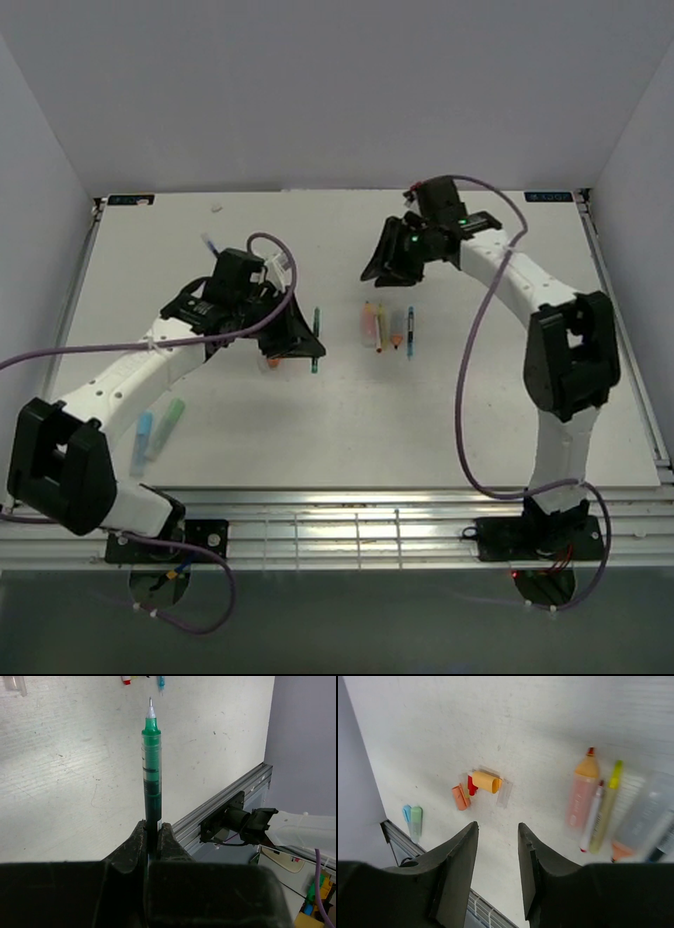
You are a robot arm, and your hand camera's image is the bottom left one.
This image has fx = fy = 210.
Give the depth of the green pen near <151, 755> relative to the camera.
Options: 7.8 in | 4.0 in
4.0 in
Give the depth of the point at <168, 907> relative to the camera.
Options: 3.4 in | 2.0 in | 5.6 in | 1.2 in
1.2 in
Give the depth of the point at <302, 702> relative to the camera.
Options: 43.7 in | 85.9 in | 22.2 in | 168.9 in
22.2 in
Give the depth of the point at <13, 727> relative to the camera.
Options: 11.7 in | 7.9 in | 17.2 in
7.9 in
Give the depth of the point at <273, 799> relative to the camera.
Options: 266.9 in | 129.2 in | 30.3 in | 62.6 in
30.3 in
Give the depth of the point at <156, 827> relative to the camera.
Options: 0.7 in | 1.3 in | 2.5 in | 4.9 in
4.9 in
